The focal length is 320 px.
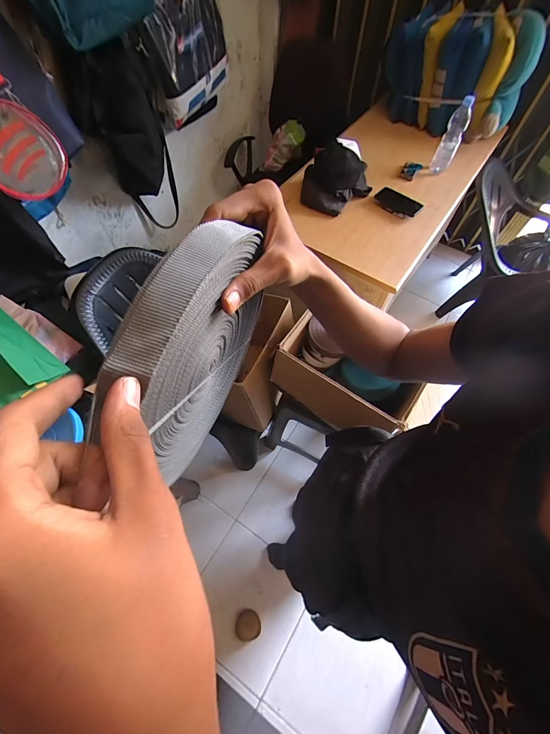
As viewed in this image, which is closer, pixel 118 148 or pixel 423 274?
pixel 118 148

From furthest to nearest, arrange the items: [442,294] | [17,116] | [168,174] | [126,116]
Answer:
[442,294], [168,174], [126,116], [17,116]

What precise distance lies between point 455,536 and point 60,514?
0.247m

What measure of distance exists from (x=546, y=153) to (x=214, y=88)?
1.565 m

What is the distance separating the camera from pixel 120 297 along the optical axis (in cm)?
110.9

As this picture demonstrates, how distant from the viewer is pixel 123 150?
3.211 feet

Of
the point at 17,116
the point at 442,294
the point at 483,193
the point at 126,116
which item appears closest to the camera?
the point at 17,116

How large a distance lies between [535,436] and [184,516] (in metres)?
1.419

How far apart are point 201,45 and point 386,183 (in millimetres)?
825

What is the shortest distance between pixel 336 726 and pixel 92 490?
147.6 centimetres

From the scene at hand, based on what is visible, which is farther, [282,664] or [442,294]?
[442,294]

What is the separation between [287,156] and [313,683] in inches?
91.41

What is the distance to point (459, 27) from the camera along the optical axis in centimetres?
119.2

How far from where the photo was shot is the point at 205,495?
4.464ft

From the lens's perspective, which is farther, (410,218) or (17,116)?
(410,218)

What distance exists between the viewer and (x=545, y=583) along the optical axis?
162 millimetres

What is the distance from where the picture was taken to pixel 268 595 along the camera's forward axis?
120.4 cm

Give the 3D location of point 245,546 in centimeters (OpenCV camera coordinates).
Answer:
(-12.2, 72.9, 128.3)

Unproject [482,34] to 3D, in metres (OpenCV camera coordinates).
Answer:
(0.752, -1.204, 1.141)

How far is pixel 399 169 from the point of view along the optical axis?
1.282 metres

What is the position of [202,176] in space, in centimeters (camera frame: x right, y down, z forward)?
(-34.6, -91.5, 151.4)

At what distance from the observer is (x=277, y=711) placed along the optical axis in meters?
1.031

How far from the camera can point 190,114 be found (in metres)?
1.225
